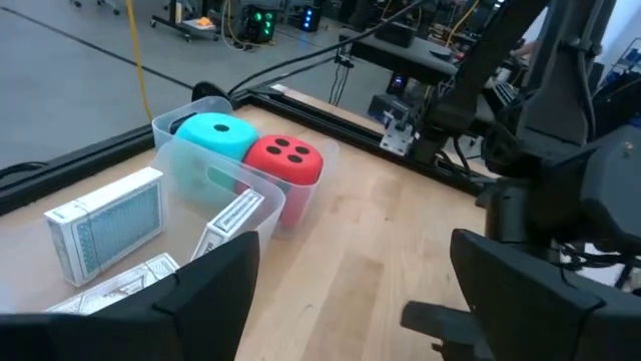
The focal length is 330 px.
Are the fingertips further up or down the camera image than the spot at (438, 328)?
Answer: up
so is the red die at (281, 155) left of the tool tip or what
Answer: yes
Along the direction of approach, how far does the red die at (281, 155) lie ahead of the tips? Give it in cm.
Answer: around 25cm
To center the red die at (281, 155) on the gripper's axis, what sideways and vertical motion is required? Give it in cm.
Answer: left 6cm, down 4cm
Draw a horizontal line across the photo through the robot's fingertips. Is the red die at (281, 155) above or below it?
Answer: above
